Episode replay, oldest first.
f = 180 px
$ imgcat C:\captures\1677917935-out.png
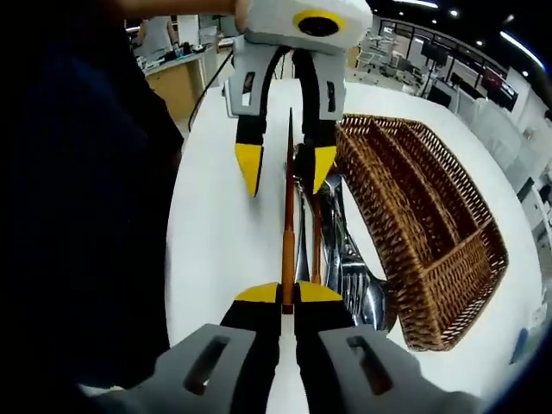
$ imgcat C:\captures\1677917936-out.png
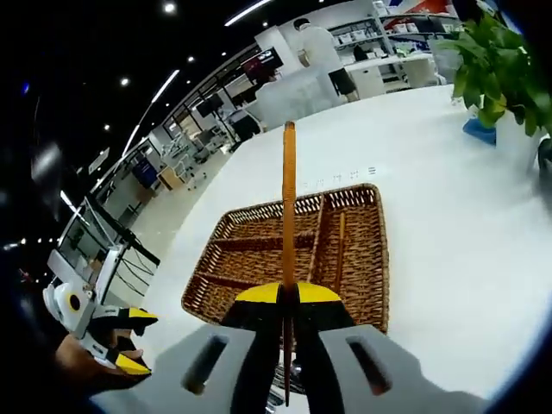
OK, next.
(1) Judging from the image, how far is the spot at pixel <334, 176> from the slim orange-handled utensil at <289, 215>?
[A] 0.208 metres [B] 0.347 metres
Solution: B
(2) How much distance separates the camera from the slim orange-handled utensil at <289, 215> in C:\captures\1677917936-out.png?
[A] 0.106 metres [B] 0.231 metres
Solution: A
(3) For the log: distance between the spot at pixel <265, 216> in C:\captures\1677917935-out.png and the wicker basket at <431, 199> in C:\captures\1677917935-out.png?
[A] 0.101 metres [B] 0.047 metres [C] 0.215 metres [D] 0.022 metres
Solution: C
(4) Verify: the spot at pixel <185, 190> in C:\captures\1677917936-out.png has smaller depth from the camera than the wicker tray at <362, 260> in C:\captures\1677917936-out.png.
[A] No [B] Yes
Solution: A
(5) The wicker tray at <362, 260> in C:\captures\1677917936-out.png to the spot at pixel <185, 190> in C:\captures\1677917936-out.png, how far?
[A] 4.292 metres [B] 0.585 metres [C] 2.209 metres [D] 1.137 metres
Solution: A
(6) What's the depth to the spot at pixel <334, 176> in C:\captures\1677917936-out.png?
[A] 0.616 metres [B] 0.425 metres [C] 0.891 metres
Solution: B
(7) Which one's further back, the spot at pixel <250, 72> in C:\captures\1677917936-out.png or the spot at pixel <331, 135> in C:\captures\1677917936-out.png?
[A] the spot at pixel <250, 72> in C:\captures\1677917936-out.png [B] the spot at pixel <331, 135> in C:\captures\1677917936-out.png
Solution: A
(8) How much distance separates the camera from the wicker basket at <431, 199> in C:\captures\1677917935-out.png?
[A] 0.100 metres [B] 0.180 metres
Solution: B
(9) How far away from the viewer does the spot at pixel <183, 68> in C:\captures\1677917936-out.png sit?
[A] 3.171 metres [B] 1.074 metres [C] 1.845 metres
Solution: A
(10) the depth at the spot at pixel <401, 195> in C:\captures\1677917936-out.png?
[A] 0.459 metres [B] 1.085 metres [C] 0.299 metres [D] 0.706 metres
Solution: C
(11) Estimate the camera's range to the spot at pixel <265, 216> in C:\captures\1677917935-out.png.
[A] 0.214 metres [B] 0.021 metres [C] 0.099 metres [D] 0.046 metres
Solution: A
